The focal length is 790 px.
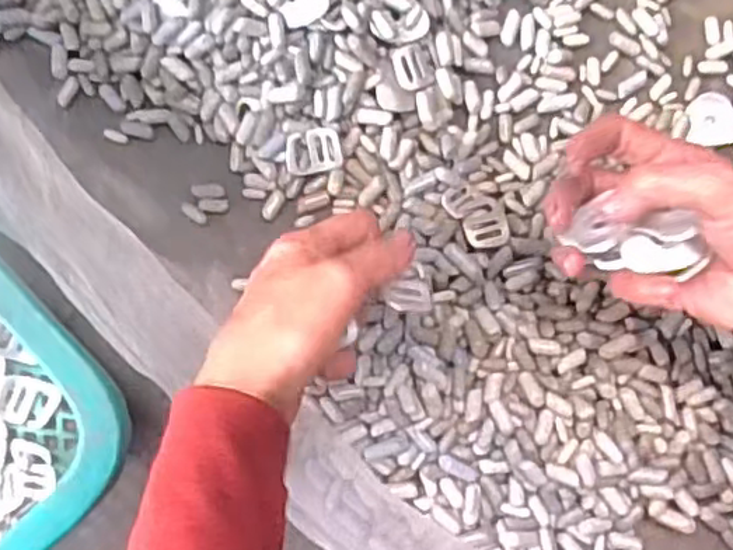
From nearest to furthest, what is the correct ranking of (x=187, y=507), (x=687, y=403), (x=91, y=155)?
(x=187, y=507)
(x=687, y=403)
(x=91, y=155)

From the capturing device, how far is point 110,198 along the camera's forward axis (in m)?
0.47

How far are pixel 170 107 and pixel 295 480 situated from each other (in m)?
0.23

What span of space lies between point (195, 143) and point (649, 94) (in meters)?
0.28

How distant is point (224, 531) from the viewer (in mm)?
287

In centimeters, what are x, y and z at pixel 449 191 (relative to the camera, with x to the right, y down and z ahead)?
(4.8, -4.9, 46.2)

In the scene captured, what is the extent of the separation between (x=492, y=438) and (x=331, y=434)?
91mm

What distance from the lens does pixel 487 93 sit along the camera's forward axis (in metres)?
0.48

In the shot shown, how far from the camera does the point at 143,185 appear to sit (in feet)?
1.56

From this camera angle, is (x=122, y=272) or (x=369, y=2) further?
(x=369, y=2)

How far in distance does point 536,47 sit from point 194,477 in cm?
33.3

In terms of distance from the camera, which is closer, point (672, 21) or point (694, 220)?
point (694, 220)

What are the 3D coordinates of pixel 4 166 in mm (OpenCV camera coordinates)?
(-179, -54, 397)

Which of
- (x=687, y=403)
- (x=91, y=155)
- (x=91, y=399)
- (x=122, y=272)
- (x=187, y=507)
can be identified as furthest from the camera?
(x=91, y=155)

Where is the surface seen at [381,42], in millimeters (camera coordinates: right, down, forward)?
(9, -135, 461)

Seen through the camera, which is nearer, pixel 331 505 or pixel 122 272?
pixel 122 272

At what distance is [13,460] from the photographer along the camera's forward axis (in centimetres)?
44.4

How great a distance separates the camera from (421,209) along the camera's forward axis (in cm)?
45.7

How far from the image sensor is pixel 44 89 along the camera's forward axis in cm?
48.4

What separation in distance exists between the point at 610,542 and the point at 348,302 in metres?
0.23

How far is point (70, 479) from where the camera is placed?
1.103ft

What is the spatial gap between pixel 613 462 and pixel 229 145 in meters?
0.28

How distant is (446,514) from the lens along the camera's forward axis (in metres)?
0.44
